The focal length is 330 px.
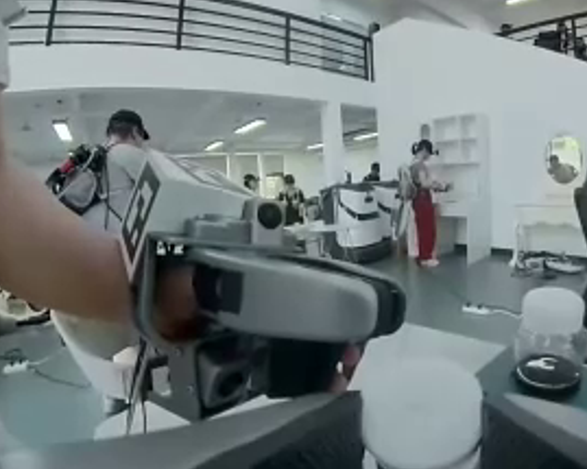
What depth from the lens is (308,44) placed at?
4571 millimetres

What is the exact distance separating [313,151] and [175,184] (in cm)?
580.4

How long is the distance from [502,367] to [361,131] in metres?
5.623

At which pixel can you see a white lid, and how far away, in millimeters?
(420, 424), 94 millimeters

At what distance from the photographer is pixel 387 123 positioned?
4.875 meters

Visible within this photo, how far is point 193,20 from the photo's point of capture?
12.801ft

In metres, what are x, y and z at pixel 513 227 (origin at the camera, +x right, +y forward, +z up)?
(2.552, 3.276, 0.083)

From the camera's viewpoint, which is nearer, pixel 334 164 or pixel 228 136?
pixel 334 164

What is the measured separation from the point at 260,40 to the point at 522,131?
3666 mm

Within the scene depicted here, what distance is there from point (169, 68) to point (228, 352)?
4487 mm

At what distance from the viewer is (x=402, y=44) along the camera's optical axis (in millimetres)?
4498

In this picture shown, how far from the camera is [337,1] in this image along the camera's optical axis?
489.5 centimetres

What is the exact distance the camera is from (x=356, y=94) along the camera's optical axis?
198.80 inches

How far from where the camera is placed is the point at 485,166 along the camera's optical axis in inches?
138.27

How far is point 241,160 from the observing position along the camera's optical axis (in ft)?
20.353

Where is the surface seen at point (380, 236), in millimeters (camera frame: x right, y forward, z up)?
(1148, 4352, -29)

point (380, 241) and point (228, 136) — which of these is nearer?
point (380, 241)

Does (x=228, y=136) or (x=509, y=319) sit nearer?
(x=509, y=319)
